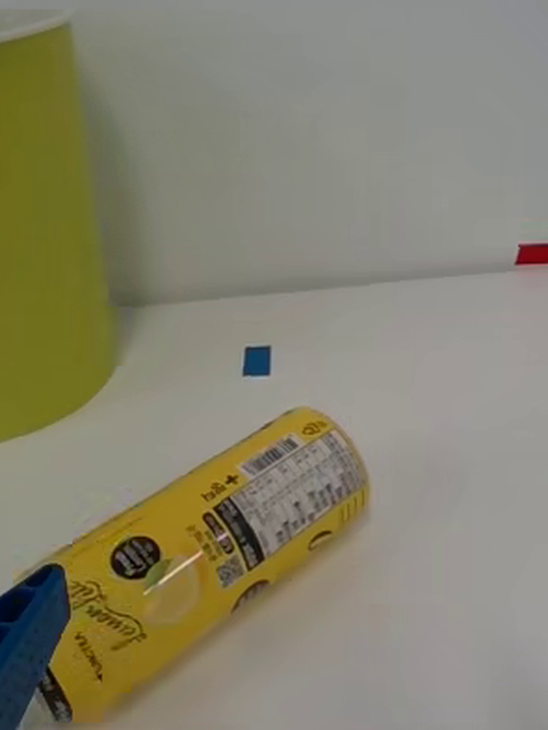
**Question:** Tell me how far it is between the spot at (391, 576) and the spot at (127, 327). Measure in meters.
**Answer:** Approximately 0.32m

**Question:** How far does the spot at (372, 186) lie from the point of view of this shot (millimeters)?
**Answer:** Approximately 574mm

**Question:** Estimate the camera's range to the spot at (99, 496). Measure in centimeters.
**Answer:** Approximately 42cm

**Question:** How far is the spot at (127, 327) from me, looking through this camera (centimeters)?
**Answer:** Approximately 59cm

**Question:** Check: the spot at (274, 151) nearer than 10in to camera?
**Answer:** No

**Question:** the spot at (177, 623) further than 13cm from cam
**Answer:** Yes

